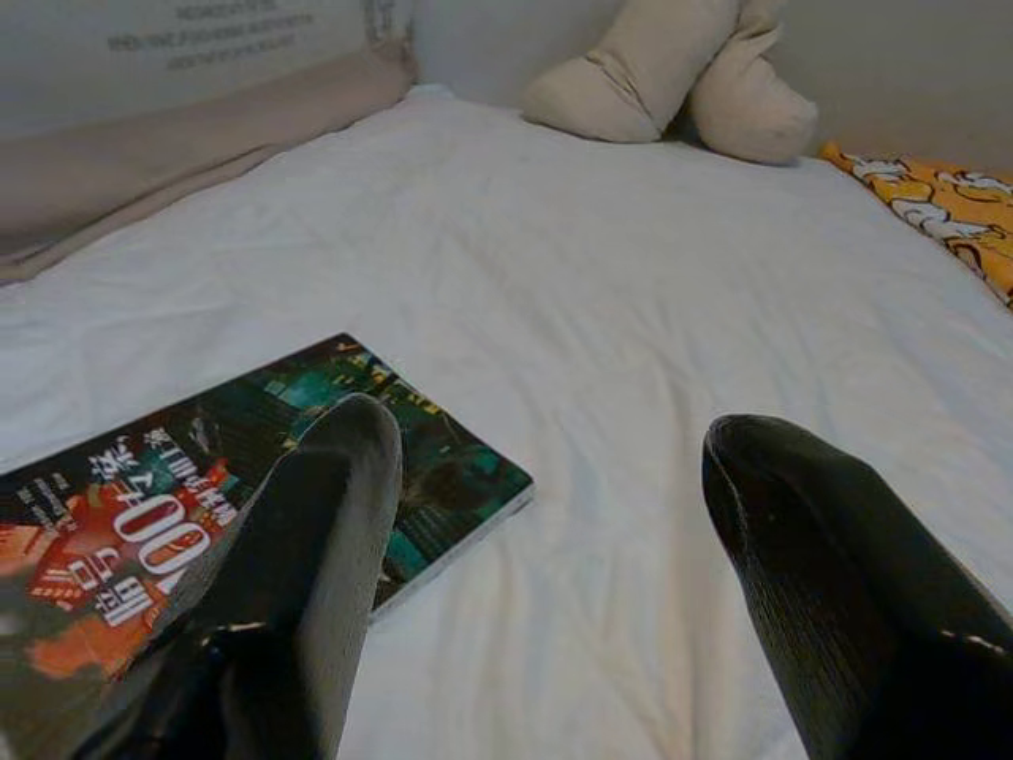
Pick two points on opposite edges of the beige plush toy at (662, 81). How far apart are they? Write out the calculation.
Real span: about 39.6 cm
Opposite edges: (535, 81), (782, 81)
Apparent span = 782 - 535 = 247 px
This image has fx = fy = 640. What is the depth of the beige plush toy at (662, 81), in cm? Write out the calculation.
Depth = focal length * real span / apparent span = 640 * 39.6 / 247 = 102.6 cm
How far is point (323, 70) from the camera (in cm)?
88.8
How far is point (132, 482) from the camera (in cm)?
27.0
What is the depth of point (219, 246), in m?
0.505
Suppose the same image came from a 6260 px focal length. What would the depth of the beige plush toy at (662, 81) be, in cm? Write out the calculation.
Depth = focal length * real span / apparent span = 6260 * 39.6 / 247 = 1003.6 cm
